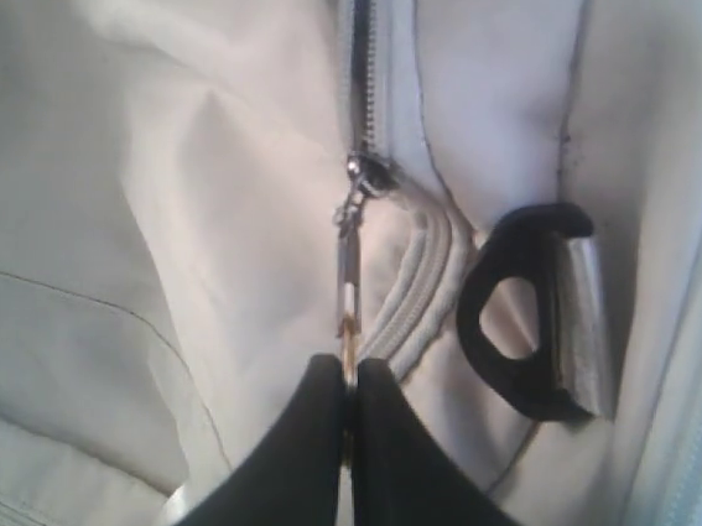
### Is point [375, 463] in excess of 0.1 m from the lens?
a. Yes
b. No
b

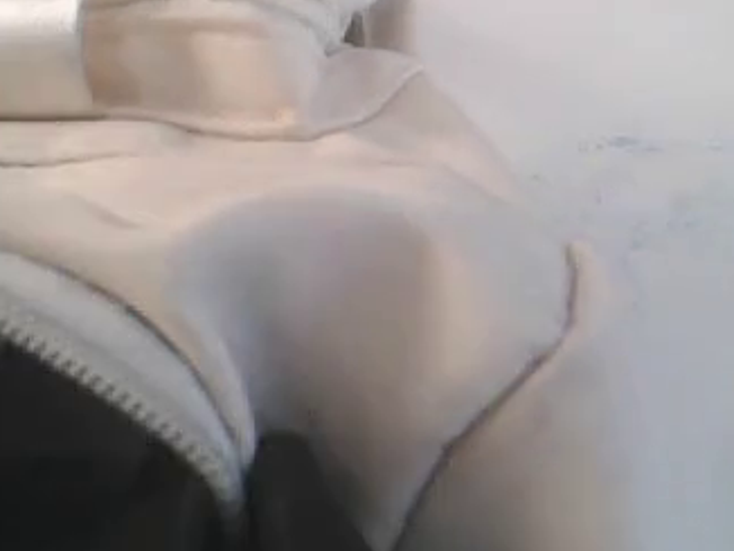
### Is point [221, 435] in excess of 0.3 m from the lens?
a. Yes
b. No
b

